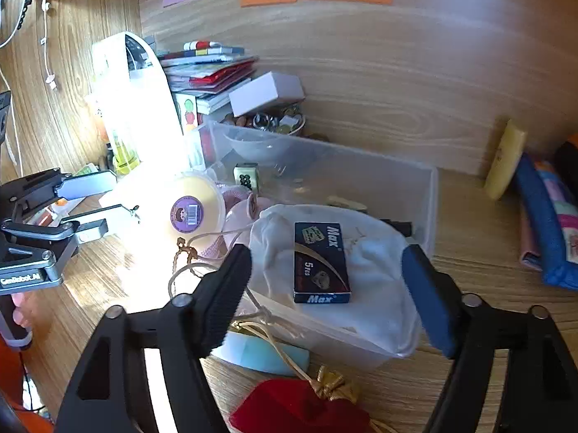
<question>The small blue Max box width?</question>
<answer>2.6 centimeters</answer>
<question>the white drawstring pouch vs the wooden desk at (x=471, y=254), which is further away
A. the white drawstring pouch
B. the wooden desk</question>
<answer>B</answer>
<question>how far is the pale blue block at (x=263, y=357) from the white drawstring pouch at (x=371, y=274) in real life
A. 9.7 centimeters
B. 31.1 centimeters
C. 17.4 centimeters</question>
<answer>A</answer>
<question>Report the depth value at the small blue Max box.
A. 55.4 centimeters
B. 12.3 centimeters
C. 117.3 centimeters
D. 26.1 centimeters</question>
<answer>B</answer>
